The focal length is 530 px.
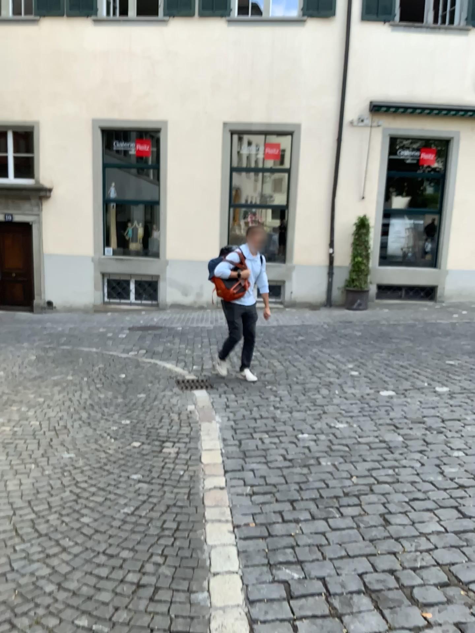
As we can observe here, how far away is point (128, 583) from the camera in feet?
7.44

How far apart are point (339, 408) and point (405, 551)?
231cm

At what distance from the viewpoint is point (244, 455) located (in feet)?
12.3

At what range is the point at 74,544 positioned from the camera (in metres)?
2.56

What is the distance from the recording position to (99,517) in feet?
9.33

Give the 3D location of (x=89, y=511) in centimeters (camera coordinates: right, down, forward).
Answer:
(-81, 108, 289)

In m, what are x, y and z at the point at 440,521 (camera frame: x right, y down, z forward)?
(1.05, 1.07, 2.75)

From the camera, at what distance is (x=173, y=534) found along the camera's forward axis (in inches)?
106

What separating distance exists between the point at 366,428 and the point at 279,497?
1.40 metres

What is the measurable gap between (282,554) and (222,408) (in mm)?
2406

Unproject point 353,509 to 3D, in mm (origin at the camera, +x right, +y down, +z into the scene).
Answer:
(629, 1064, 2900)

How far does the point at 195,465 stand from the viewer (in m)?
3.58

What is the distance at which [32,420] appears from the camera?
14.2ft

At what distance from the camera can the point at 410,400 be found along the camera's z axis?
4.91 metres

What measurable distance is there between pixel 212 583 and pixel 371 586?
2.19 feet

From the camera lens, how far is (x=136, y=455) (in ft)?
12.2
